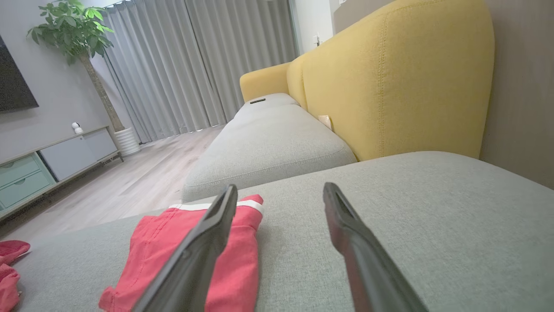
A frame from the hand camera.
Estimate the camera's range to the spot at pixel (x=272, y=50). roughly 3.3 m
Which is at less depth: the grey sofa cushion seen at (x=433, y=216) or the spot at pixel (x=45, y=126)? the grey sofa cushion seen at (x=433, y=216)
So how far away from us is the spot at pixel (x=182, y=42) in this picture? roughly 3.2 m
